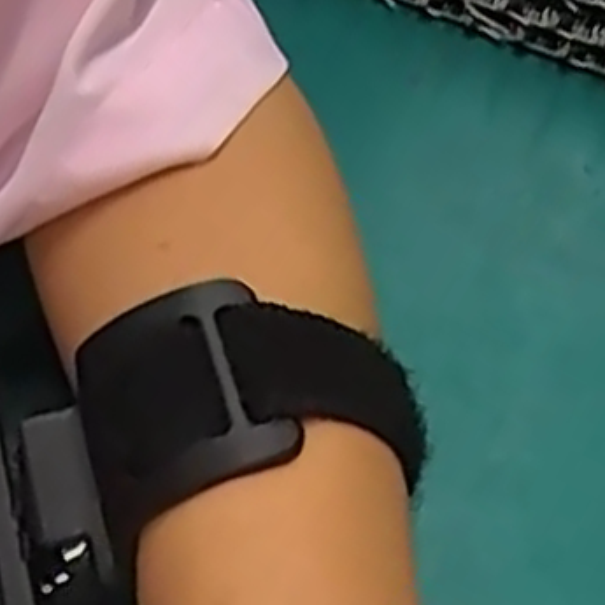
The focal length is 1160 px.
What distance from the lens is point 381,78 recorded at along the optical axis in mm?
356

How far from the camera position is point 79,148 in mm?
207

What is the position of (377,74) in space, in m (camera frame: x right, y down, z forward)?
(0.023, -0.071, 0.357)

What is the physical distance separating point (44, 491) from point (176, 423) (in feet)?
0.11

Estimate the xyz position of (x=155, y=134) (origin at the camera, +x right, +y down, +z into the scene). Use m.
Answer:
(-0.026, -0.030, 0.206)

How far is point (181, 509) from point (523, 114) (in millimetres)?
209

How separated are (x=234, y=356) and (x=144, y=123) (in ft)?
0.17

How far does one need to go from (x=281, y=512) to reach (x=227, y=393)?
21mm

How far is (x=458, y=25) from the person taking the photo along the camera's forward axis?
1.165 ft

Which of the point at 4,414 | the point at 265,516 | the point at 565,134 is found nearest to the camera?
the point at 265,516

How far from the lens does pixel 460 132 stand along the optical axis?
1.120 ft

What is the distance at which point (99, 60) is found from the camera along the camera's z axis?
21.3cm

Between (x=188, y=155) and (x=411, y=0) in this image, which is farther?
(x=411, y=0)

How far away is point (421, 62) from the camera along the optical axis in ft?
1.16

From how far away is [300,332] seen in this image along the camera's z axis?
0.19m

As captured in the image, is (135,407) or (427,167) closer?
(135,407)

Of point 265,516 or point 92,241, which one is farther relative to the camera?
point 92,241

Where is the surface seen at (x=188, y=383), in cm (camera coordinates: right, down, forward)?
(-1.8, 1.3, 18.2)

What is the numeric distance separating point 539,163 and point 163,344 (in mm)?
177

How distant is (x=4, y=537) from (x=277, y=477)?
50mm

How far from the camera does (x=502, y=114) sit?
34.3 centimetres

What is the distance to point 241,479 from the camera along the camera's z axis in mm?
172

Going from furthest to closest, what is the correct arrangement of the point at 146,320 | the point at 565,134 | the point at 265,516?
1. the point at 565,134
2. the point at 146,320
3. the point at 265,516
